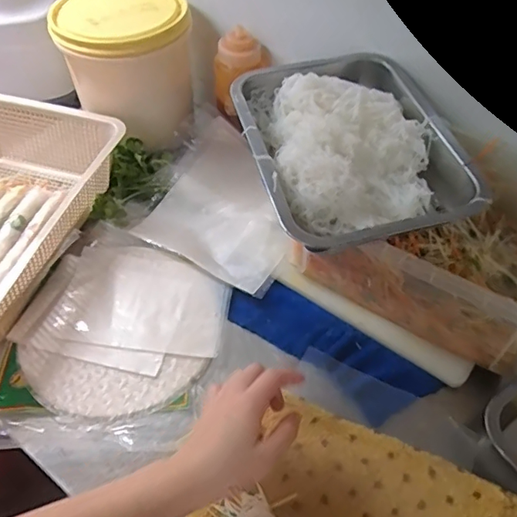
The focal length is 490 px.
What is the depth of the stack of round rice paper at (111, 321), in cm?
55.8
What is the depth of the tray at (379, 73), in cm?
49.4
